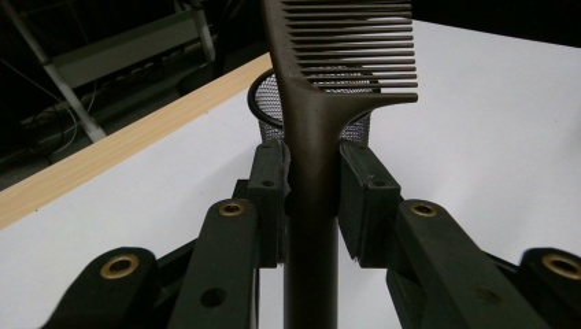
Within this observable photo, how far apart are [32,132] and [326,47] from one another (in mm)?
1989

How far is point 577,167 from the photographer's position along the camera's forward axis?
256 mm

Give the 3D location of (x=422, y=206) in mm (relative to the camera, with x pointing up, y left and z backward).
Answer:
(-11, -33, -75)

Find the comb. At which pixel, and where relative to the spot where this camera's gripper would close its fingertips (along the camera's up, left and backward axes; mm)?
(311, 137), offset (11, 3, 11)

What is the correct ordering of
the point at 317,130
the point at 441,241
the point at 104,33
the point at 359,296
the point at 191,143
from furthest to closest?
the point at 104,33
the point at 191,143
the point at 359,296
the point at 317,130
the point at 441,241

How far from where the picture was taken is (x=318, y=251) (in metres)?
0.099

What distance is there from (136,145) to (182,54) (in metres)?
1.963

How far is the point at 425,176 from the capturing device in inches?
10.44

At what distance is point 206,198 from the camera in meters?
0.271

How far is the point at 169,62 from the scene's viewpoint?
6.533 feet

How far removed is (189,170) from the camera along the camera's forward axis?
0.985ft

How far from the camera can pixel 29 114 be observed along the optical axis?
1491 mm

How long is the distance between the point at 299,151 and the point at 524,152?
0.907ft

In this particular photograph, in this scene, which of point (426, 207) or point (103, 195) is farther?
point (103, 195)

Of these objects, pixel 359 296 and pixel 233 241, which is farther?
pixel 359 296

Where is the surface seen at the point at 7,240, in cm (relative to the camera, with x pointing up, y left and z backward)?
(-6.6, 24.8, -25.9)

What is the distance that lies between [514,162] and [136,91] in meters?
1.896

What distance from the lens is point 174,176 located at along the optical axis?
0.296 meters
